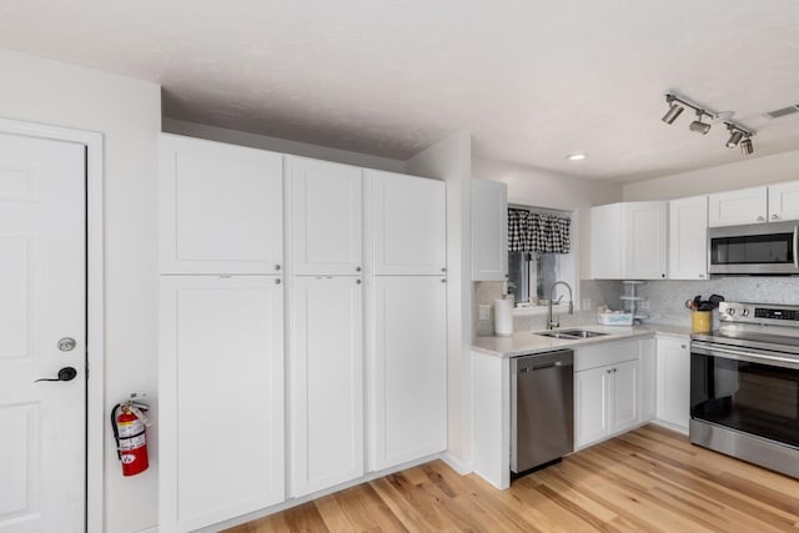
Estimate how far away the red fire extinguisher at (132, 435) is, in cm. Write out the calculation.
Edges: (132, 394), (132, 476)
True size ≈ 39.4 cm
Size in the image = 476 - 394 = 82 px
Focal length ≈ 370 px
Distance = focal length × true size / size in the image = 370 × 39.4 / 82 = 177.8 cm
